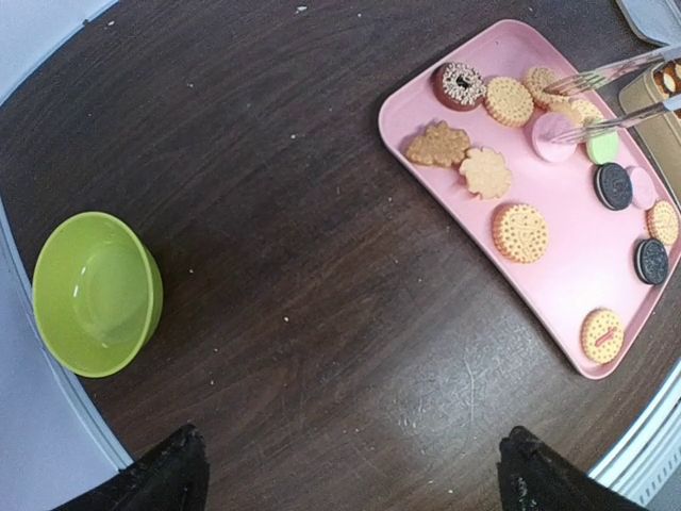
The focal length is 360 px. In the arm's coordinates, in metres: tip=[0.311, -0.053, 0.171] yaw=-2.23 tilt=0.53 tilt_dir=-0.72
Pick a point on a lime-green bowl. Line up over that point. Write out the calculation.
Lime-green bowl: at (98, 287)
Spot straight below the gripper: (344, 363)
Error right in the image: about -0.197 m
Error up in the image: about 0.050 m
Image right, in the arm's axes = (cos(yaw), sin(yaw)) = (cos(-2.23), sin(-2.23)) = (-0.612, -0.790)
Image up, in the arm's axes = (-sin(yaw), cos(yaw)) = (0.790, -0.612)
Move = error right * image right + error up * image up = -0.197 * (-0.612, -0.790) + 0.050 * (0.790, -0.612) = (0.160, 0.125) m
New position = tip + move = (0.311, -0.053) + (0.160, 0.125) = (0.471, 0.072) m
Length of the move = sqrt(0.160^2 + 0.125^2) = 0.203 m
Lined up before moving (within 0.02 m)? 0.203 >= 0.02, so no
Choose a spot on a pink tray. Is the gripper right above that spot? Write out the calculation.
Pink tray: at (585, 274)
Spot straight below the gripper: (344, 363)
Error right in the image: about 0.212 m
Error up in the image: about 0.067 m
Image right, in the arm's axes = (cos(yaw), sin(yaw)) = (cos(-2.23), sin(-2.23)) = (-0.612, -0.790)
Image up, in the arm's axes = (-sin(yaw), cos(yaw)) = (0.790, -0.612)
Move = error right * image right + error up * image up = 0.212 * (-0.612, -0.790) + 0.067 * (0.790, -0.612) = (-0.077, -0.208) m
New position = tip + move = (0.311, -0.053) + (-0.077, -0.208) = (0.234, -0.261) m
Length of the move = sqrt((-0.077)^2 + (-0.208)^2) = 0.222 m
Lined up (within 0.02 m)? 0.222 >= 0.02, so no
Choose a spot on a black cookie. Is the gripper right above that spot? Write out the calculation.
Black cookie: at (613, 186)
Spot straight below the gripper: (344, 363)
Error right in the image: about 0.248 m
Error up in the image: about 0.147 m
Image right, in the arm's axes = (cos(yaw), sin(yaw)) = (cos(-2.23), sin(-2.23)) = (-0.612, -0.790)
Image up, in the arm's axes = (-sin(yaw), cos(yaw)) = (0.790, -0.612)
Move = error right * image right + error up * image up = 0.248 * (-0.612, -0.790) + 0.147 * (0.790, -0.612) = (-0.036, -0.286) m
New position = tip + move = (0.311, -0.053) + (-0.036, -0.286) = (0.275, -0.339) m
Length of the move = sqrt((-0.036)^2 + (-0.286)^2) = 0.288 m
Lined up (within 0.02 m)? 0.288 >= 0.02, so no
